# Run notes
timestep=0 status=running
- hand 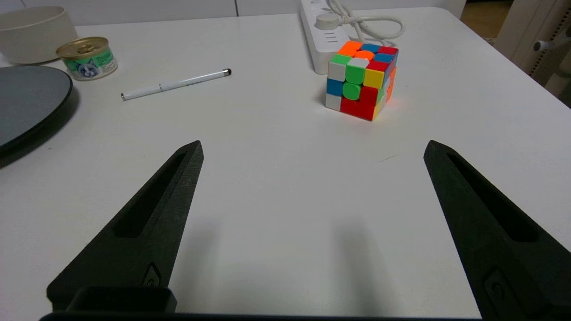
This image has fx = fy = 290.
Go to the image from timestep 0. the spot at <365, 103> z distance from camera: 30.1 cm
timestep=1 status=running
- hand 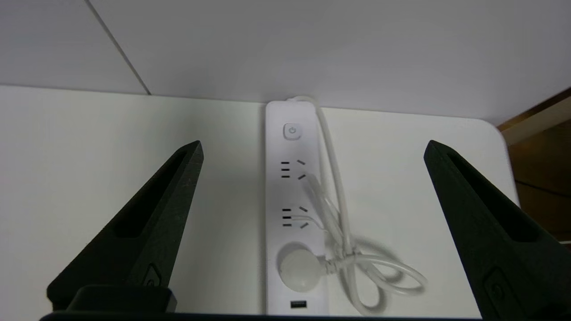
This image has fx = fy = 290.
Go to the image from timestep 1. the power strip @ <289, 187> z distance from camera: 27.0 cm
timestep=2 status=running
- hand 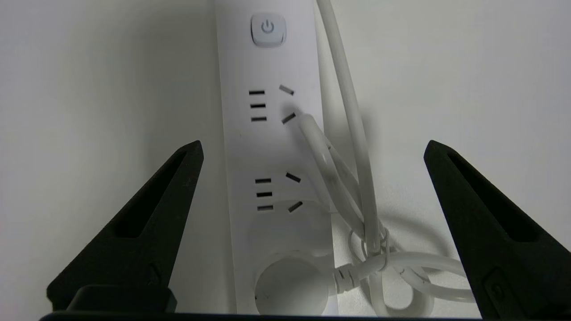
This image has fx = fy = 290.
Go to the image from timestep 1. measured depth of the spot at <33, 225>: 25.6 cm
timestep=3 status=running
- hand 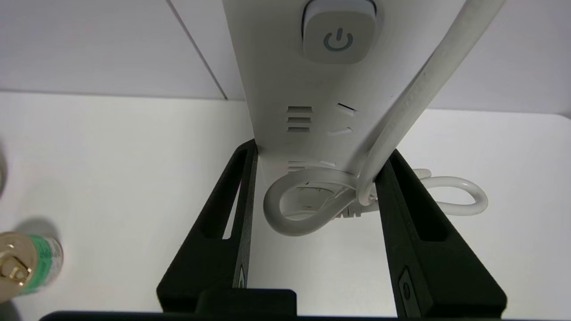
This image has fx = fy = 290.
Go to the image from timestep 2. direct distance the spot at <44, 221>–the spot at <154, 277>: 13.5 cm
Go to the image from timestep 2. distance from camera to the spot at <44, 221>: 16.7 cm
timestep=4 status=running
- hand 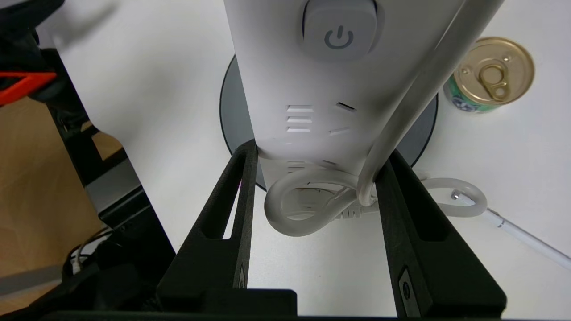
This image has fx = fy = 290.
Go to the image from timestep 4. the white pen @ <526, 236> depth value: 28.0 cm
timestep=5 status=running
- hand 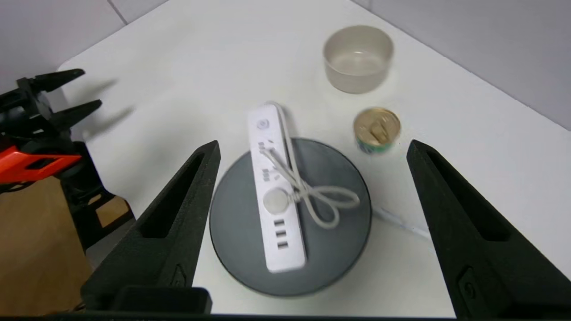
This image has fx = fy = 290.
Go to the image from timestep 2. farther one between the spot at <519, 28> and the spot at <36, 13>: The spot at <519, 28>
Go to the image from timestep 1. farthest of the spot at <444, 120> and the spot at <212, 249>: The spot at <444, 120>
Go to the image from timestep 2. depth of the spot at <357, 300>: 18.2 cm
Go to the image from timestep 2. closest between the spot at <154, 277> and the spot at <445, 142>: The spot at <154, 277>
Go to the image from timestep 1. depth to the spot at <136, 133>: 29.7 cm
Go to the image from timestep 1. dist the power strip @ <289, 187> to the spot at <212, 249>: 9.1 cm
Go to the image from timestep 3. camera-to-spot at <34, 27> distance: 25.4 cm
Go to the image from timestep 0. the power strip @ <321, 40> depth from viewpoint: 40.7 cm
